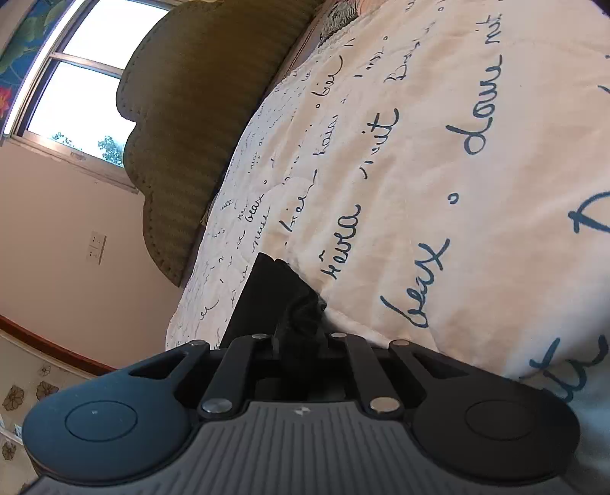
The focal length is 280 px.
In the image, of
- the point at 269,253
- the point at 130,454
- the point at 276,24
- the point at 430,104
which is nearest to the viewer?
the point at 130,454

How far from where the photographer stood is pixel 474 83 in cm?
8.7

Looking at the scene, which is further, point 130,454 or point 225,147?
point 225,147

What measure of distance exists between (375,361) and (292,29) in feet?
5.898

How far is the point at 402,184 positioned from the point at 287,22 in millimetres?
1742

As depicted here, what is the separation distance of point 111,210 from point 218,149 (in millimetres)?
661

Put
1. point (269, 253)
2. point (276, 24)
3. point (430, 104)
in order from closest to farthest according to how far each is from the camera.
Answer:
1. point (430, 104)
2. point (269, 253)
3. point (276, 24)

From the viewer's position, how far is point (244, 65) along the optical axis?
124.3 cm

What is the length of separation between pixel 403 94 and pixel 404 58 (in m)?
0.038

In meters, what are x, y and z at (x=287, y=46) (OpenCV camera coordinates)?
(-0.093, -1.194, 1.284)

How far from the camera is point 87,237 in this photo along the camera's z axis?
1.214 m

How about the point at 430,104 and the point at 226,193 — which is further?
the point at 226,193

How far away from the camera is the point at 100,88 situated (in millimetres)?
1061

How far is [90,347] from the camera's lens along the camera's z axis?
4.355 ft

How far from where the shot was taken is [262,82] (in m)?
1.307

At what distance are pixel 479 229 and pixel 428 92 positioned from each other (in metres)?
0.080

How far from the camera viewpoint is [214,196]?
1394 mm

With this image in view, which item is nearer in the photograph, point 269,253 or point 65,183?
point 269,253

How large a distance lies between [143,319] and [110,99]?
4.174ft

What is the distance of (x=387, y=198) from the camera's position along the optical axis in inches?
4.86

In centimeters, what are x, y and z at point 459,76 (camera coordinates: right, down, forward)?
(7.0, -8.1, 9.5)

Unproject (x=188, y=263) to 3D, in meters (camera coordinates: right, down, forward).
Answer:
(-0.618, 0.034, 1.432)

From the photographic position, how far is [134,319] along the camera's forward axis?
4.623ft
